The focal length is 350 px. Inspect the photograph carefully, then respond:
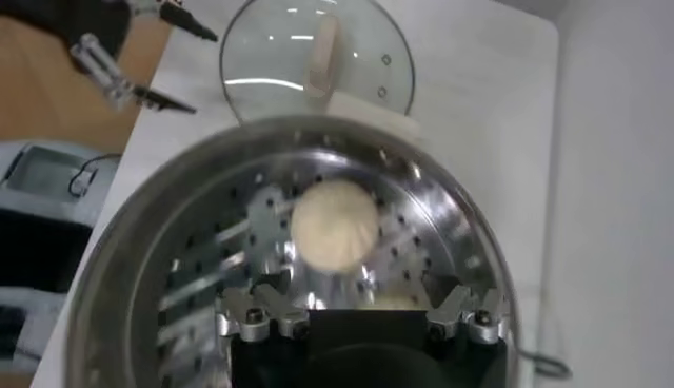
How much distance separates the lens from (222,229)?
297 mm

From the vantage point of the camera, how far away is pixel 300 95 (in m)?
0.494

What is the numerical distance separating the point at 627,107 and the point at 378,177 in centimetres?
36.6

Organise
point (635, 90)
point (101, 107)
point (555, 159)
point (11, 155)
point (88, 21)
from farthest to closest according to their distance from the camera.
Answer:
point (101, 107)
point (11, 155)
point (555, 159)
point (635, 90)
point (88, 21)

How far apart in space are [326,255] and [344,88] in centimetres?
30.8

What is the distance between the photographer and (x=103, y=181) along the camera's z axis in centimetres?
93.7

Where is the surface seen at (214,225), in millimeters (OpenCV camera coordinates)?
(-107, 23, 295)

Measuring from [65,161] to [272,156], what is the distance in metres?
0.977

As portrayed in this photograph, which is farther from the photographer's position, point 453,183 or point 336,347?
point 453,183

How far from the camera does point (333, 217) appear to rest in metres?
0.275

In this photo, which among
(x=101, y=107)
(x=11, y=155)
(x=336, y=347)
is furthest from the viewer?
(x=101, y=107)

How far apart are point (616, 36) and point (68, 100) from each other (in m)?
1.525

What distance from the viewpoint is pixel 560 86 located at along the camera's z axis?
1.865 ft

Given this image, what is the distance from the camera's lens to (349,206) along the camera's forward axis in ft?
0.913

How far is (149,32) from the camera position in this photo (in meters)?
1.270

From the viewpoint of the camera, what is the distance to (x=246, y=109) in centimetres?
47.8

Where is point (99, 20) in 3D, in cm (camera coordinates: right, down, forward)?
(-22.6, -16.6, 32.4)

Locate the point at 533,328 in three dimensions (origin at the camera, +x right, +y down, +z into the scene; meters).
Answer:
(0.264, 0.178, 0.475)

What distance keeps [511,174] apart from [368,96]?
0.244m

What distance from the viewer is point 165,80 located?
47.2 centimetres

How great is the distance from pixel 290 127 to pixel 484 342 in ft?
0.635

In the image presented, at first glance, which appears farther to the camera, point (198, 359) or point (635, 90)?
point (635, 90)

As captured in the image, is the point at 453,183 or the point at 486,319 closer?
the point at 486,319
